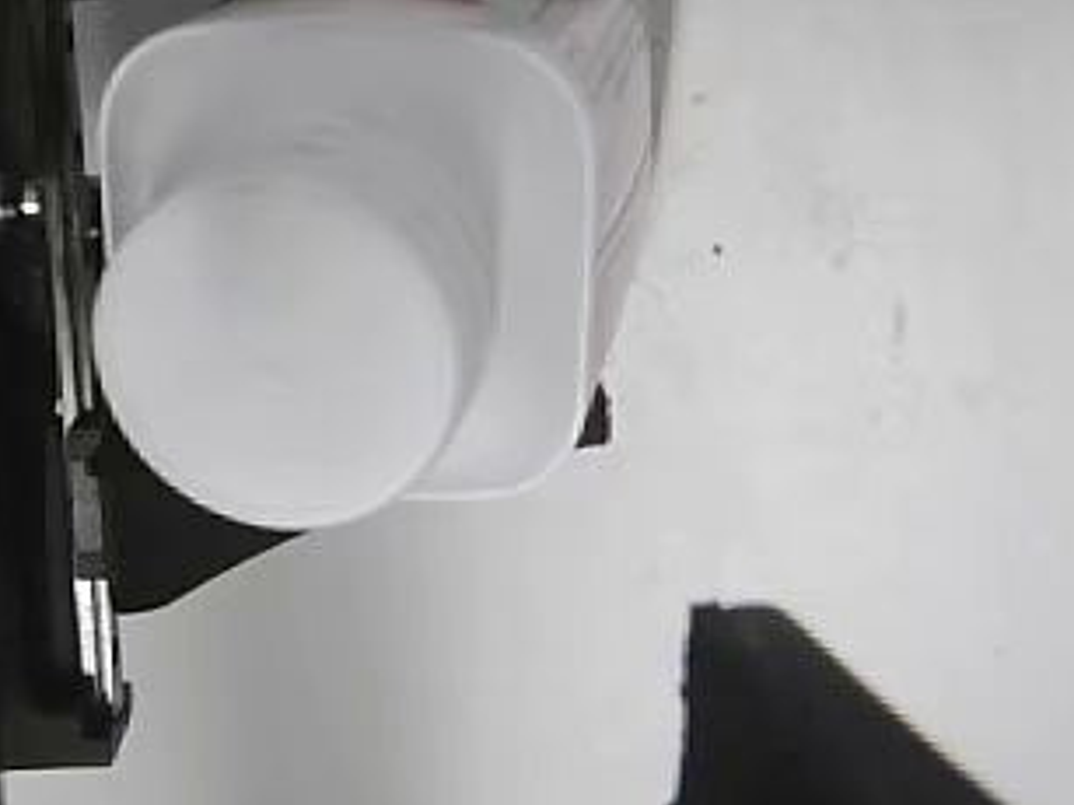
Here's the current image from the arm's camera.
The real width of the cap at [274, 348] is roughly 0.037 metres.
